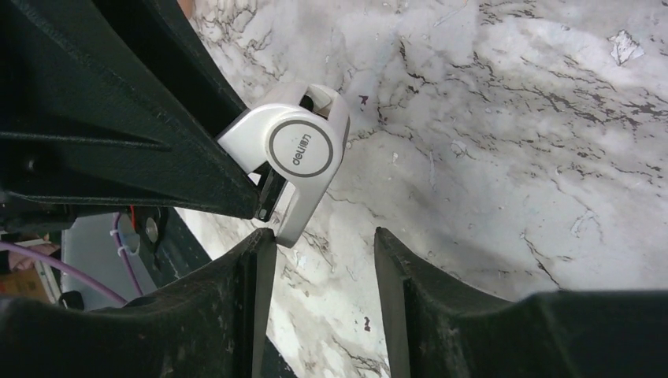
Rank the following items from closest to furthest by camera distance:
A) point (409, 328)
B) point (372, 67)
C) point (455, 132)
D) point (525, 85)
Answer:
point (409, 328)
point (525, 85)
point (455, 132)
point (372, 67)

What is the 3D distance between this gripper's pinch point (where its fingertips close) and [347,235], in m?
0.069

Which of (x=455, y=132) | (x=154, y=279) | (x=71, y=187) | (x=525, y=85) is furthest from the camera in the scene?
(x=154, y=279)

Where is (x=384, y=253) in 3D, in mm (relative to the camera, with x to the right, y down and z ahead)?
(17, 21, 116)

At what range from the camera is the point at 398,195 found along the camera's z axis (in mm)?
189

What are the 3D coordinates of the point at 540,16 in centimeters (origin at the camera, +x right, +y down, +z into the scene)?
(8.2, -7.0, 13.6)

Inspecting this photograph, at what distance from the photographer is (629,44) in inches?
4.73

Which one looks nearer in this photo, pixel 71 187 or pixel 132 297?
pixel 71 187

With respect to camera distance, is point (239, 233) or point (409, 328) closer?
point (409, 328)

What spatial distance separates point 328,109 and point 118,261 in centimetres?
52.6

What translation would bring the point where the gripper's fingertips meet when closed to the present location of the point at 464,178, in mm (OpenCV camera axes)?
(67, -25, 15)

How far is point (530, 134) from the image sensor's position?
0.470ft

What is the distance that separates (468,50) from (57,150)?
167 mm

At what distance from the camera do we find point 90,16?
90 mm

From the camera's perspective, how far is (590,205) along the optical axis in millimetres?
133

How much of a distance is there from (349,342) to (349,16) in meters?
0.202

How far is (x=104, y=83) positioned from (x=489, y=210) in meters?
0.156

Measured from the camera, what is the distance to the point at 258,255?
116 mm

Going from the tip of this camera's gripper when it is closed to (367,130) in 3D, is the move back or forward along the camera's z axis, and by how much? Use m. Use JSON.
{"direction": "forward", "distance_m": 0.048}

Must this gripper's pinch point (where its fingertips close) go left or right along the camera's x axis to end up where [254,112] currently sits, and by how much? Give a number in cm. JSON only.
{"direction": "left", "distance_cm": 2.0}

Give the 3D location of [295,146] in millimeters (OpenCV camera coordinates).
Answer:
(-13, -14, 109)

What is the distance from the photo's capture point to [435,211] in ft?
0.576

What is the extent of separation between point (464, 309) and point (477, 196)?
0.110m

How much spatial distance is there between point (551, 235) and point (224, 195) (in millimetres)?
133

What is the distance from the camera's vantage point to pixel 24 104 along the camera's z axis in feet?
0.334

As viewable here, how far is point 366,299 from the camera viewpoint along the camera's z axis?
21.2 centimetres
